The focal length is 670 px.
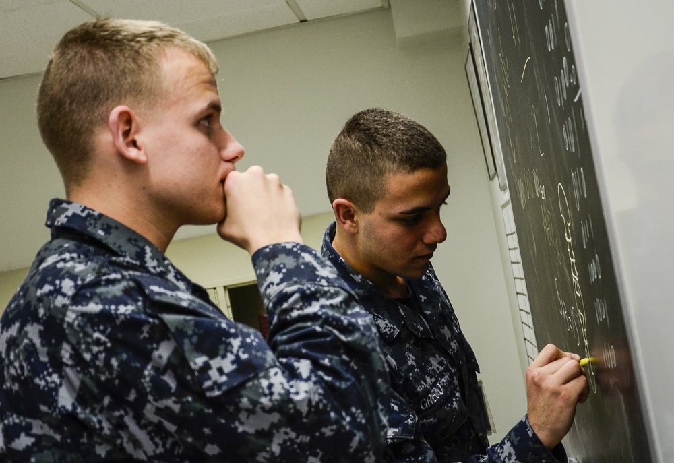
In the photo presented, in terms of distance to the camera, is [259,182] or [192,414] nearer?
[192,414]

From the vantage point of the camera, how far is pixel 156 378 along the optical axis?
2.25 feet

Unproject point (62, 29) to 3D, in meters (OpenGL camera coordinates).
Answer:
(-1.51, 1.11, -3.67)

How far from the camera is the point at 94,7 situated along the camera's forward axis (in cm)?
346

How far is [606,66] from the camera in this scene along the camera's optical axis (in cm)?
72

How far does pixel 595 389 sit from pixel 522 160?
0.55 m

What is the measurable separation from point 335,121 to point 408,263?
2.84 m

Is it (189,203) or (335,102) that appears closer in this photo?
(189,203)

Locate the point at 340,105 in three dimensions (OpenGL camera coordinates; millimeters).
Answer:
(23, 780, -4125)

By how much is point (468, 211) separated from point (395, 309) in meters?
2.68

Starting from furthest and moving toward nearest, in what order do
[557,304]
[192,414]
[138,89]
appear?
[557,304] > [138,89] > [192,414]

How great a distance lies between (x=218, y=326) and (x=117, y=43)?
1.27 feet

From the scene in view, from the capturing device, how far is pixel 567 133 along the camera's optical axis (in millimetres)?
931

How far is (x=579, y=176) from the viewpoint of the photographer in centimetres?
90

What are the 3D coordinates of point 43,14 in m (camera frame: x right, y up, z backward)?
(-1.50, 1.11, -3.41)

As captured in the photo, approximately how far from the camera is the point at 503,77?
1515mm

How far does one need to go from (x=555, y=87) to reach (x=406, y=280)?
692 mm

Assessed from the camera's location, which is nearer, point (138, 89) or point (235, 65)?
point (138, 89)

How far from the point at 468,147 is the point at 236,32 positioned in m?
1.61

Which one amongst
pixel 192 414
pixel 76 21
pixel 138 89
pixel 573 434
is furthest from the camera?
pixel 76 21

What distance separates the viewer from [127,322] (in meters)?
0.69

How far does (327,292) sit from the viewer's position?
2.55 feet

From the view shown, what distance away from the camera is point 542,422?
1.13m
